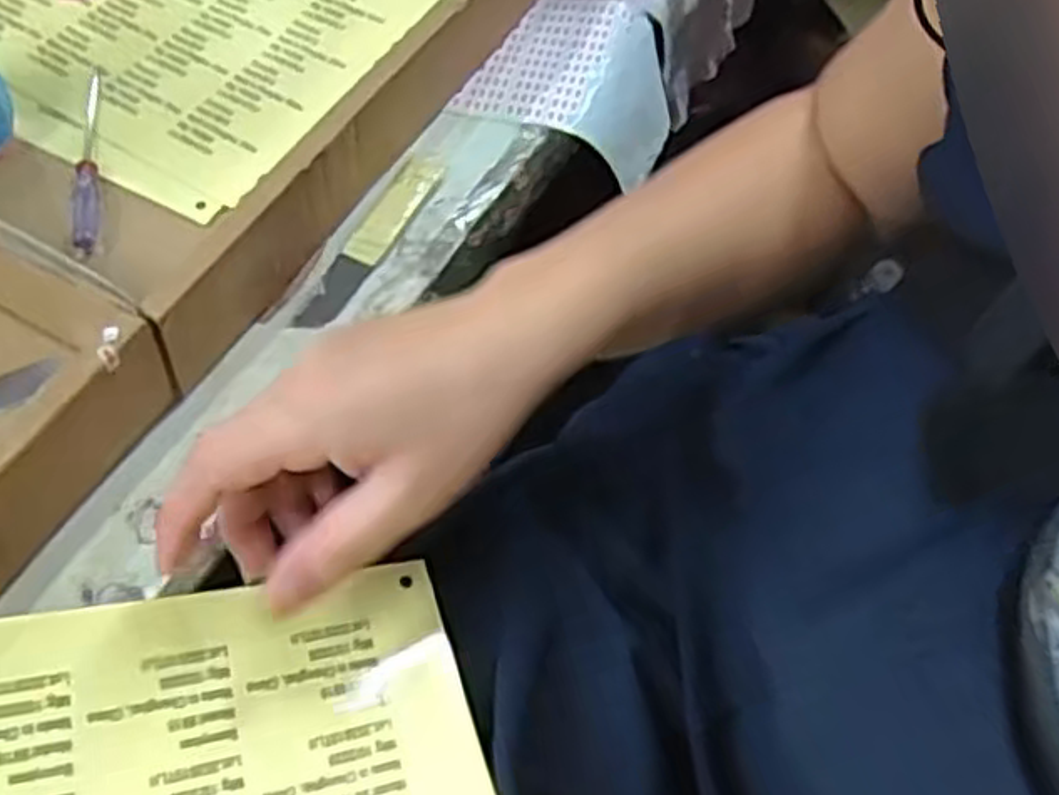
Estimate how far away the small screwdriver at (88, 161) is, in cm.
48.9
